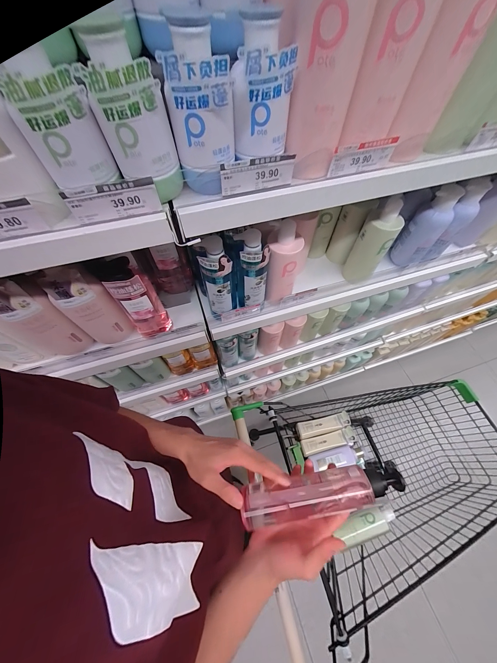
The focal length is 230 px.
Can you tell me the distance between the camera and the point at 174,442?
1.218 ft

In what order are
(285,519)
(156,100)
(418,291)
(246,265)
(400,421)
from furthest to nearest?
(400,421) → (418,291) → (246,265) → (285,519) → (156,100)

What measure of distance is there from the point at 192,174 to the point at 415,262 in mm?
660

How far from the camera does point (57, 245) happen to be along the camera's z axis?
278 millimetres

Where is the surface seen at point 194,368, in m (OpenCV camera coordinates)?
(-0.191, 0.131, 0.827)

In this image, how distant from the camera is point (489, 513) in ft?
2.186

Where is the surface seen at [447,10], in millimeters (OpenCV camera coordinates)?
(208, -336, 243)

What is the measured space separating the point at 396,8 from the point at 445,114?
0.165 meters

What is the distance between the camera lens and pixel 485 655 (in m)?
1.005

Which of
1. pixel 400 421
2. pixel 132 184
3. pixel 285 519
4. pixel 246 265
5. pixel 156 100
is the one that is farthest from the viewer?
pixel 400 421

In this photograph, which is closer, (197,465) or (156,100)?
(156,100)

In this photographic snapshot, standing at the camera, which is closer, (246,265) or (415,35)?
(415,35)

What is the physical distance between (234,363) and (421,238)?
651 mm

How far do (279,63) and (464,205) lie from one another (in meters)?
0.601

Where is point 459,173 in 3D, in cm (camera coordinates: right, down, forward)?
(35.6, -26.5, 39.1)

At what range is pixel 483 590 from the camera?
43.09 inches

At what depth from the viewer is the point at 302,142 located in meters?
0.298

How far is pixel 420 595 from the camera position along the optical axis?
1.145 metres

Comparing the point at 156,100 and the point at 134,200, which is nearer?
the point at 156,100

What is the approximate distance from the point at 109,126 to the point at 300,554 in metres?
0.536

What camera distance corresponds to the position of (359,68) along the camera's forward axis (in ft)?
0.855

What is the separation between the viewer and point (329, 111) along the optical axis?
27.7 cm

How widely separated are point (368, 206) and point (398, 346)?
1.075 m
